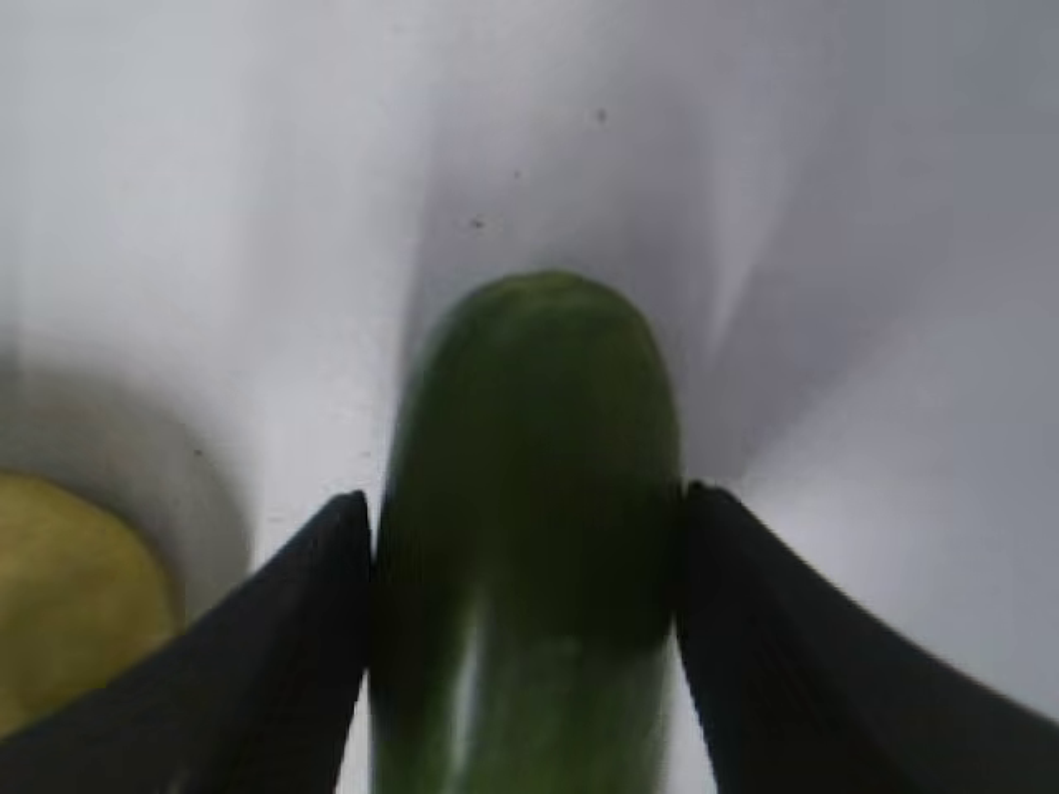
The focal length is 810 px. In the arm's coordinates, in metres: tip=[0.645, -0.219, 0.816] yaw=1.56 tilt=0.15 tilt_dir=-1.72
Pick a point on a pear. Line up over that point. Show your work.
Pear: at (67, 597)
Spot straight below the gripper: (525, 537)
Offset right in the picture: about -0.064 m
Offset up in the picture: about -0.007 m
Picture right, in the arm's axes = (cos(yaw), sin(yaw)) = (cos(1.56), sin(1.56)) = (0.011, 1.000)
Picture up, in the arm's axes = (-sin(yaw), cos(yaw)) = (-1.000, 0.011)
Move = offset right * picture right + offset up * picture up = -0.064 * (0.011, 1.000) + (-0.007) * (-1.000, 0.011) = (0.006, -0.064) m
Target = tip + move = (0.645, -0.219) + (0.006, -0.064) = (0.651, -0.283) m
Length of the move = sqrt(0.006^2 + (-0.064)^2) = 0.064 m
Already lined up (within 0.02 m)? 0.064 >= 0.02, so no
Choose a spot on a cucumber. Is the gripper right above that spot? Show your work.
Cucumber: at (530, 366)
Spot straight below the gripper: (525, 537)
Offset right in the picture: about 0.001 m
Offset up in the picture: about 0.029 m
Picture right, in the arm's axes = (cos(yaw), sin(yaw)) = (cos(1.56), sin(1.56)) = (0.011, 1.000)
Picture up, in the arm's axes = (-sin(yaw), cos(yaw)) = (-1.000, 0.011)
Move = offset right * picture right + offset up * picture up = 0.001 * (0.011, 1.000) + 0.029 * (-1.000, 0.011) = (-0.029, 0.001) m
Target = tip + move = (0.645, -0.219) + (-0.029, 0.001) = (0.616, -0.218) m
Length of the move = sqrt((-0.029)^2 + 0.001^2) = 0.029 m
Lined up (within 0.02 m)? 0.029 >= 0.02, so no
